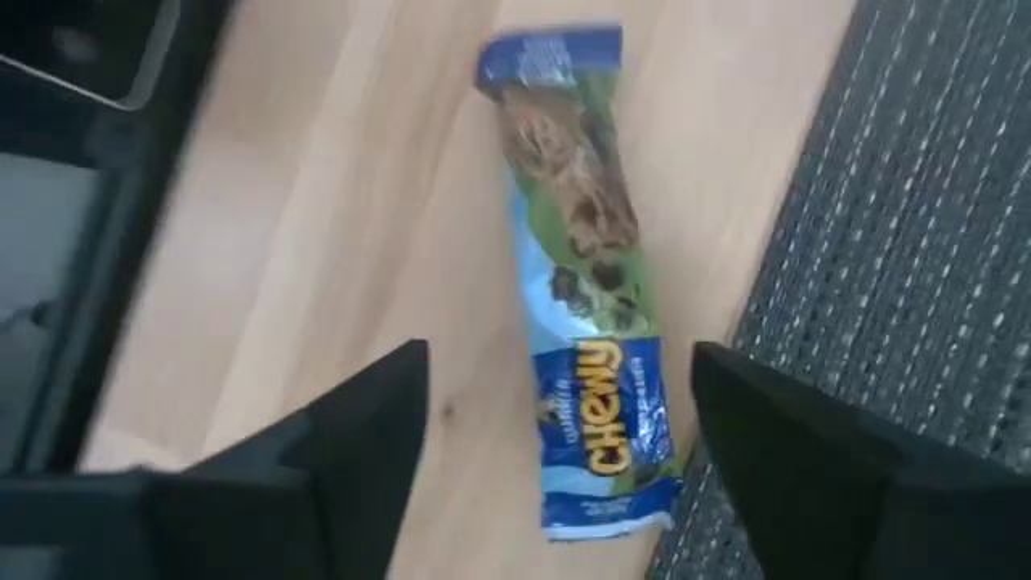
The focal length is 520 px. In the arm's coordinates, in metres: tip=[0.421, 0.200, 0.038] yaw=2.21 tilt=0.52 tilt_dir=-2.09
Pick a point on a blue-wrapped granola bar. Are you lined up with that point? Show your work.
Blue-wrapped granola bar: at (588, 306)
Going straight down, the gripper lands at: (574, 373)
Offset right in the image ~ 0.005 m
Offset up in the image ~ 0.016 m
Image right, in the arm's axes = (cos(yaw), sin(yaw)) = (cos(2.21), sin(2.21)) = (-0.597, 0.803)
Image up, in the arm's axes = (-sin(yaw), cos(yaw)) = (-0.803, -0.597)
Move = offset right * image right + offset up * image up = 0.005 * (-0.597, 0.803) + 0.016 * (-0.803, -0.597) = (-0.016, -0.006) m
New position = tip + move = (0.421, 0.200) + (-0.016, -0.006) = (0.405, 0.194) m
Distance to move = sqrt((-0.016)**2 + (-0.006)**2) = 0.017 m
Lined up (within 0.02 m)? 0.017 < 0.02, so yes
